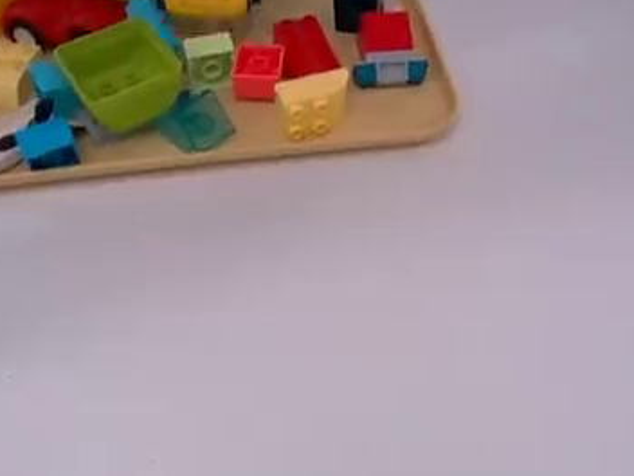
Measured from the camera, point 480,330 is 15.0 inches away.
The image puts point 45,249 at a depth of 15.9 inches.
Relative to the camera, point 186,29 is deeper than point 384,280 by 4.7 inches.
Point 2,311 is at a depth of 14.9 inches.
